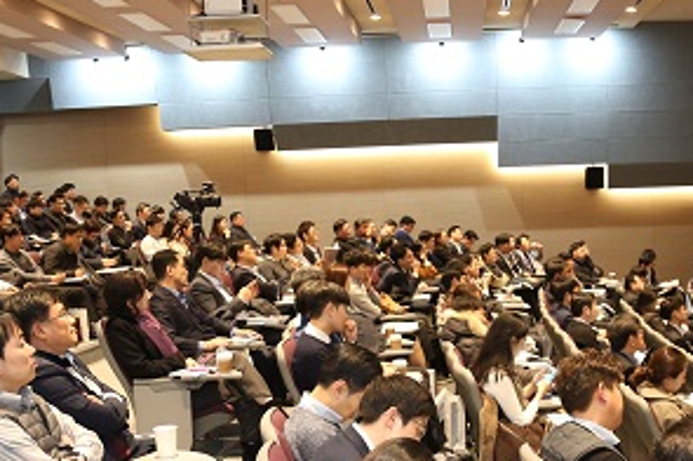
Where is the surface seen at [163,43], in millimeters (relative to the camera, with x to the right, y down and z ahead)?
(-2602, -2669, 17505)

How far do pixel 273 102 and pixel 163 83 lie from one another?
1754 mm

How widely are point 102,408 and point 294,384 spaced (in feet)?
4.99

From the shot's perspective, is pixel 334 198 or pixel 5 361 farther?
pixel 334 198

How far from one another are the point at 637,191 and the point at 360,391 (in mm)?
15697

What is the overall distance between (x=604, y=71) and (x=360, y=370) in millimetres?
14940

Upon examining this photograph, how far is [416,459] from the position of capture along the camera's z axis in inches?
104

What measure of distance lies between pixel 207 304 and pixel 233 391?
6.15 feet

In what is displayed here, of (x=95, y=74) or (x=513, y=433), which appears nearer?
(x=513, y=433)

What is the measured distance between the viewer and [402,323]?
8774 millimetres

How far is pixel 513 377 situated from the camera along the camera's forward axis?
5719mm

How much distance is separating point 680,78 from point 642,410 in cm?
1372

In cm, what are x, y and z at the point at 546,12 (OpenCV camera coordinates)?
(267, -289, 1558)

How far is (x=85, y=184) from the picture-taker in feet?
65.5

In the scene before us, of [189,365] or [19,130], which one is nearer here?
[189,365]

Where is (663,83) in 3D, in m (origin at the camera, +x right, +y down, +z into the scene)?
(4.96, -2.31, 18.02)

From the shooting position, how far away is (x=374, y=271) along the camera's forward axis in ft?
39.5

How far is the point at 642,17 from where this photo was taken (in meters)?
17.1

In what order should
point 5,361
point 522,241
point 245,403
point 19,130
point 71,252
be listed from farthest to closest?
point 19,130, point 522,241, point 71,252, point 245,403, point 5,361

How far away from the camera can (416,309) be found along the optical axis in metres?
10.5

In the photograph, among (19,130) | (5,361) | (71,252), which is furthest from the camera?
(19,130)

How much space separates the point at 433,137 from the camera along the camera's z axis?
18975mm

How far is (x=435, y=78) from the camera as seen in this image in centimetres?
1851
